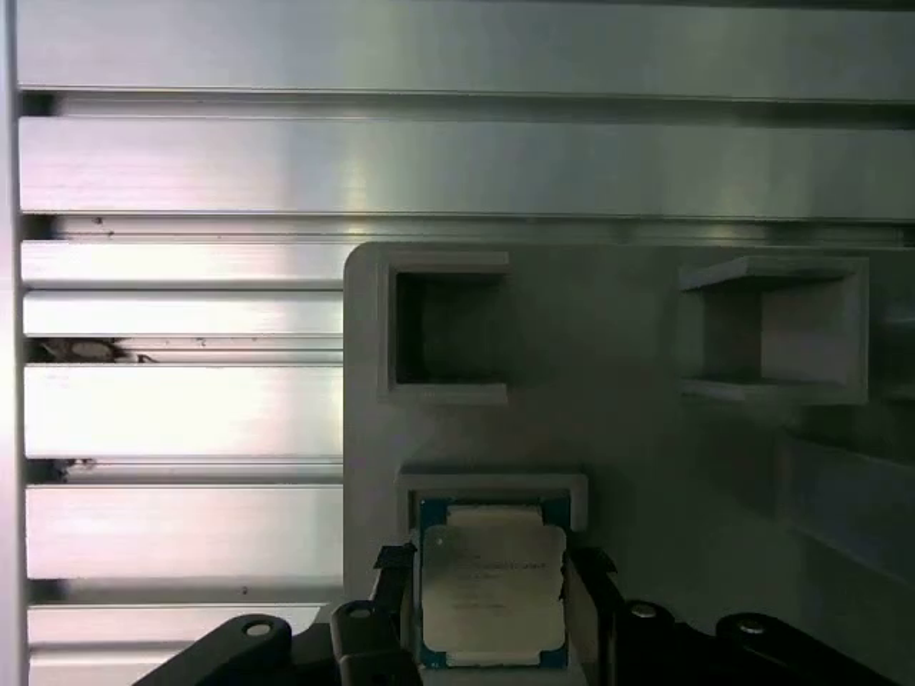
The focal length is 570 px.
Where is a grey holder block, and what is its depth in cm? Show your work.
Position in the image: (782, 317)
Opposite edges: (701, 330), (868, 330)
Apparent size = 868 - 701 = 167 px
Actual size ~ 4.6 cm
Distance = focal length * actual size / apparent size = 570 * 4.6 / 167 = 15.7 cm
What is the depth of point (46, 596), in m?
0.186
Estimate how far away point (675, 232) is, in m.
0.188
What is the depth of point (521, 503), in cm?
17.0
